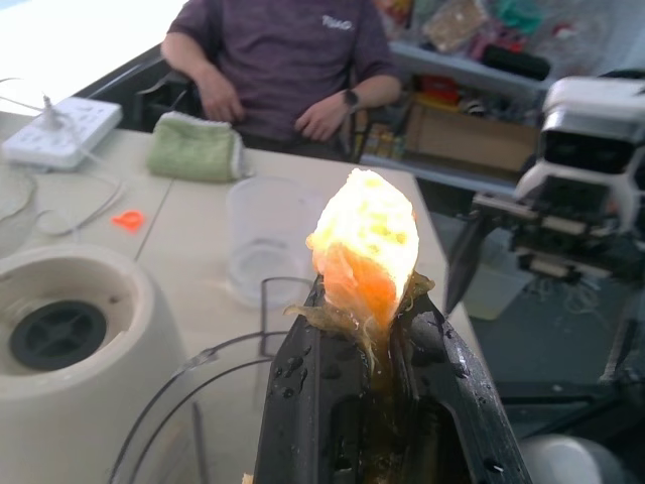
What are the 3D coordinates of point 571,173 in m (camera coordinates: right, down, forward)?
(0.132, -0.037, 0.207)

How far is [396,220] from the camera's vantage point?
8.2 centimetres

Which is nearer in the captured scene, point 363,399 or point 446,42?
point 363,399

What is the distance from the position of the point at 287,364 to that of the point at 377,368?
0.016 metres

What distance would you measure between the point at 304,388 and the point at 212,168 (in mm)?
545

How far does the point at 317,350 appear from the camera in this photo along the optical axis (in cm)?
6.7

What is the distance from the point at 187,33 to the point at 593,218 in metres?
0.967

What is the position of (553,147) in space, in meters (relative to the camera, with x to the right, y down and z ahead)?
(0.123, -0.051, 0.209)

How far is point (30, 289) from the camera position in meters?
0.216

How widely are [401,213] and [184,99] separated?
1.010 metres

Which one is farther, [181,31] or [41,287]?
[181,31]

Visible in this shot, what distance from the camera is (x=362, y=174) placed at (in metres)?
0.093

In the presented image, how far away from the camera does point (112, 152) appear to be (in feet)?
1.885

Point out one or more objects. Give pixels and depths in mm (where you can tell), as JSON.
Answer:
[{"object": "blender jar", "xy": [192, 404]}, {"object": "seated person", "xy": [277, 61], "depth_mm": 936}]

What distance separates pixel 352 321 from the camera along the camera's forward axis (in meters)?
0.072

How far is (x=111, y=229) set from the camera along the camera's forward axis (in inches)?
18.14

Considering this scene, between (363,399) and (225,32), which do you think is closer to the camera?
(363,399)

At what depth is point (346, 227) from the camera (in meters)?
0.076
